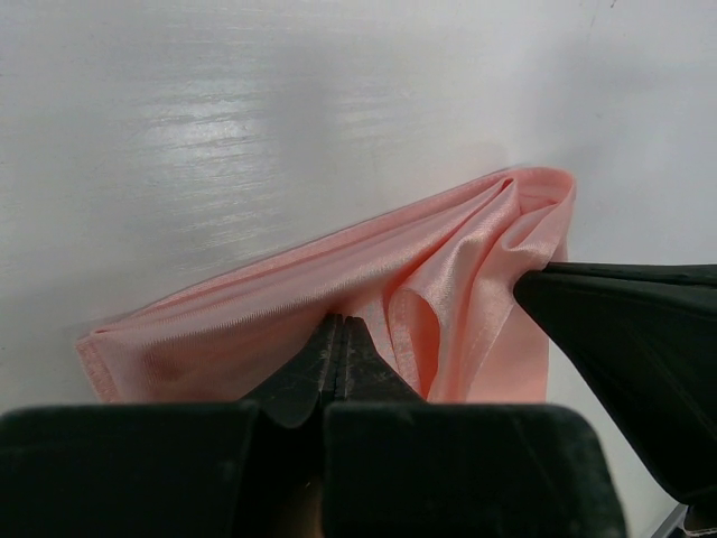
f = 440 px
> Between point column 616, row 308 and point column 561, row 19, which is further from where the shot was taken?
Point column 561, row 19.
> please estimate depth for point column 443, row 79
About 15.7 centimetres.
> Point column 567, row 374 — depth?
Close to 27.2 centimetres.
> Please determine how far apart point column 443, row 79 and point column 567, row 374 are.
Somewhere around 20.2 centimetres.
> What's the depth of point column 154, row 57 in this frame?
It's 10.4 centimetres away.
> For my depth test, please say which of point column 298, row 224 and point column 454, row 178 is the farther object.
point column 454, row 178
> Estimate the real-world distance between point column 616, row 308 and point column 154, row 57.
Somewhere around 14.4 centimetres.
